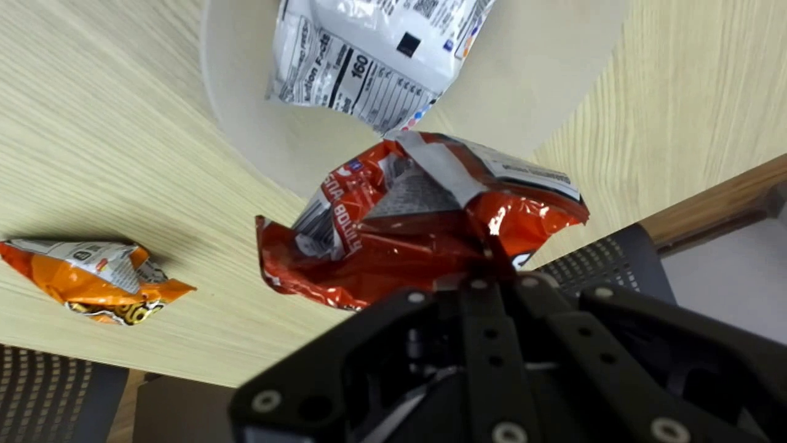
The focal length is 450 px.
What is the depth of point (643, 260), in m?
0.757
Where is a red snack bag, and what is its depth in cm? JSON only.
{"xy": [389, 234], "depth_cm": 15.3}
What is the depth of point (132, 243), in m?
0.386
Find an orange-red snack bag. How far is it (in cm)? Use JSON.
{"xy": [99, 275], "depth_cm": 33.7}
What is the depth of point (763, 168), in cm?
207.0
